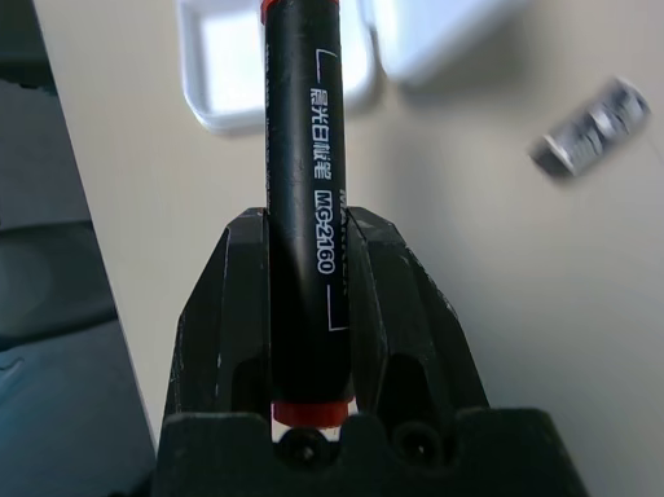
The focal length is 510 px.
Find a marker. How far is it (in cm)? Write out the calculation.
Position in the image: (306, 133)
Endpoints: (267, 160), (344, 158)
Size in pixels = √((344 − 267)² + (160 − 158)²) = 77 px
Physical size ≈ 1.7 cm
Depth = focal length × physical size ÷ size in pixels = 510 × 1.7 ÷ 77 = 11.3 cm
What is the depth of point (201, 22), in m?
0.258
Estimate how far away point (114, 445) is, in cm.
102.9
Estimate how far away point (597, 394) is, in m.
0.201
